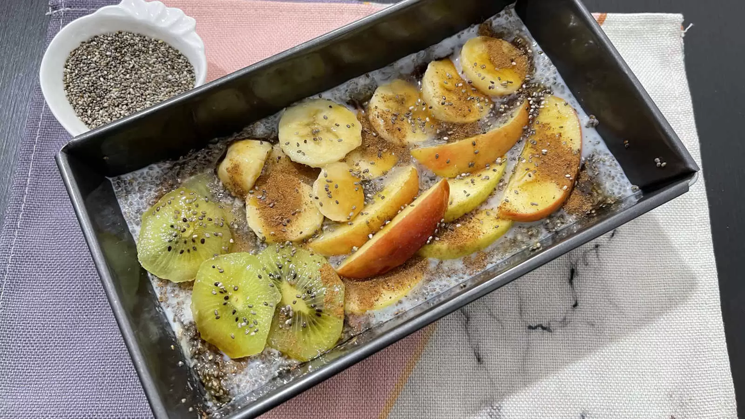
**Question:** How long is the chia pudding at [375, 186] in actual size (cm)?
**Answer:** around 20.3 centimeters

**Question:** Edge to edge, how wide is the apple slice at [545, 164] (cm)?
**Answer:** around 2.6 centimeters

**Question:** How wide should I open the fingers to get around the chia pudding at [375, 186] (cm)?
**Answer:** around 10.2 centimeters

**Question:** Edge to edge, how wide is the round banana slice at [319, 132] (cm)?
**Answer:** around 3.6 centimeters

**Question:** Looking at this picture, how long is the kiwi slice at [305, 301] (cm)?
**Answer:** around 4.7 centimeters

**Question:** Estimate the distance from the camera to the chia pudding at [375, 186]. I need it in cm.
**Answer:** around 30.5 centimeters

